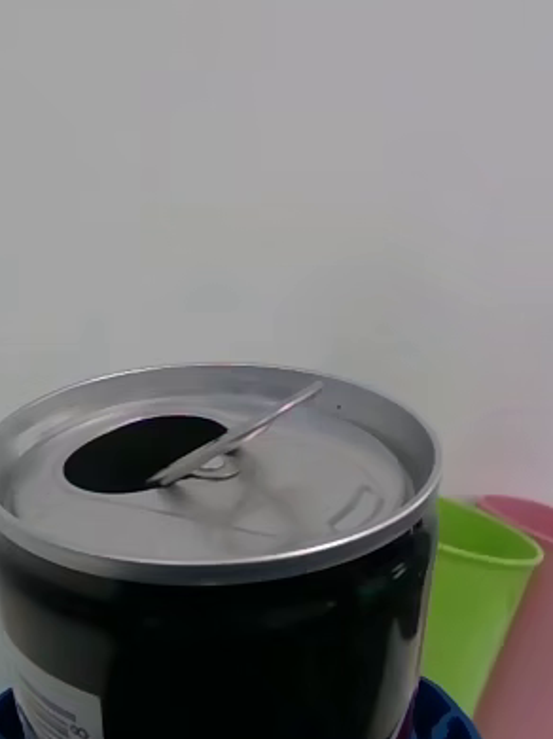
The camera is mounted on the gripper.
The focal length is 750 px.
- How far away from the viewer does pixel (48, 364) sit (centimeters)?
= 45.0
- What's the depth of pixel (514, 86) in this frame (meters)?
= 0.614
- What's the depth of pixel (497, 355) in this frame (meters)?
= 0.672
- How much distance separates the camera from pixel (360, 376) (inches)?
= 23.3
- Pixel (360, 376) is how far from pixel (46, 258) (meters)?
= 0.263
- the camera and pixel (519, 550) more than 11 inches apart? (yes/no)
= yes
